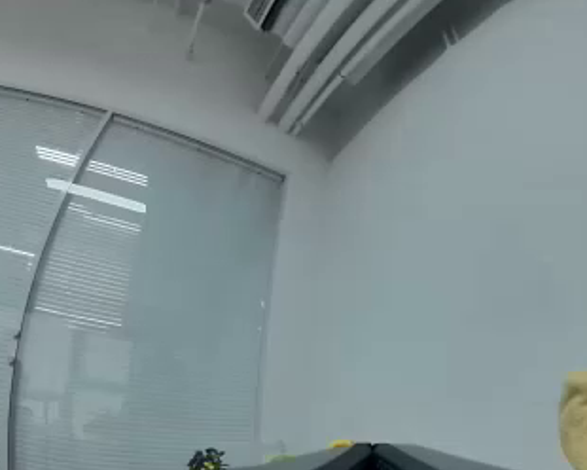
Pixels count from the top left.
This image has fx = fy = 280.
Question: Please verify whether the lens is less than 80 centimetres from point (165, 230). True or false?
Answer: False

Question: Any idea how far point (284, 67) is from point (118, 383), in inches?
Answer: Roughly 70.4 inches

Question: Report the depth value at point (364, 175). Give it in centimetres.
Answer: Roughly 155.1 centimetres

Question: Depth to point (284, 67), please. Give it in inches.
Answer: Roughly 65.8 inches

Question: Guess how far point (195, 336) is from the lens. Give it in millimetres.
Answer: Roughly 1248 millimetres

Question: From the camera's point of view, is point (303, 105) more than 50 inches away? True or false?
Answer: True

